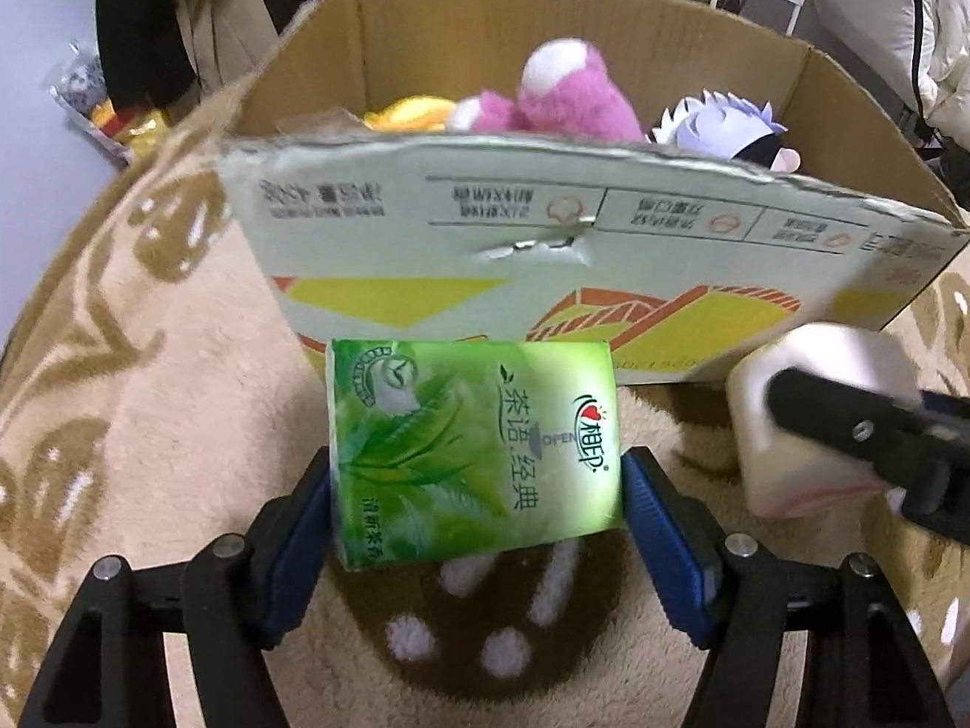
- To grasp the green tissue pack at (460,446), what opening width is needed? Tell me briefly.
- To grasp the green tissue pack at (460,446), the gripper must open about 2.0in.
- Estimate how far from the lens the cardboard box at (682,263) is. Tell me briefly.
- Along the camera's viewing axis, the cardboard box at (682,263) is 4.2in out.
